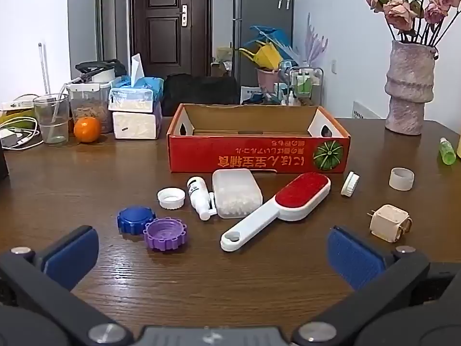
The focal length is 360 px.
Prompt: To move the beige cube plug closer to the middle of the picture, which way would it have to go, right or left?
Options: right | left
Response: left

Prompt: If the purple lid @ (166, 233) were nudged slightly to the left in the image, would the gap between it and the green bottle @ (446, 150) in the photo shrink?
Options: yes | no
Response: no

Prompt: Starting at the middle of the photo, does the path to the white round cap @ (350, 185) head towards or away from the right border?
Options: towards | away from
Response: towards

